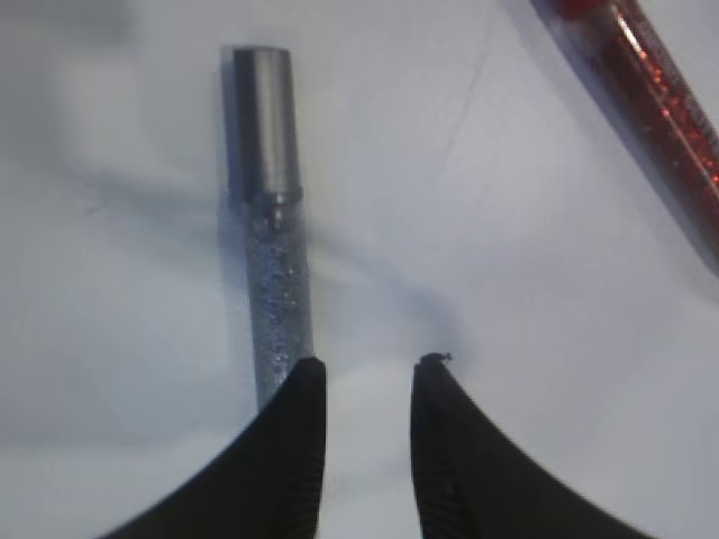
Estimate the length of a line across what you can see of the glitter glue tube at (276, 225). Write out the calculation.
True size ≈ 1.3 cm
Edge pixels: (245, 228), (303, 224)
Size in the image = sqrt((303 - 245)^2 + (228 - 224)^2) = 58 px
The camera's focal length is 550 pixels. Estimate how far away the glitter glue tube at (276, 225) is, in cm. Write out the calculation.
Distance from the camera = focal length * true size / size in the image = 550 * 1.3 / 58 = 12.3 cm
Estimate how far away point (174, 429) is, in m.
0.15
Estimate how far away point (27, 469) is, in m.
0.14
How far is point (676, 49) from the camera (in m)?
0.13
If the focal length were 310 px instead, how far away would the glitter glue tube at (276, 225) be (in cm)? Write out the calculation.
Distance from the camera = focal length * true size / size in the image = 310 * 1.3 / 58 = 6.9 cm
